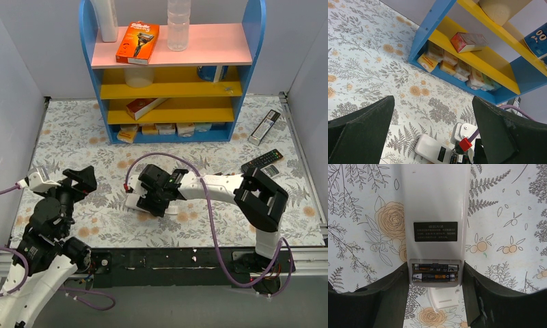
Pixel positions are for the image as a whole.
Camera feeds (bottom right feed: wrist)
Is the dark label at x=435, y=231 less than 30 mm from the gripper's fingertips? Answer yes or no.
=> no
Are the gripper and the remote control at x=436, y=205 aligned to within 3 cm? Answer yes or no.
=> no
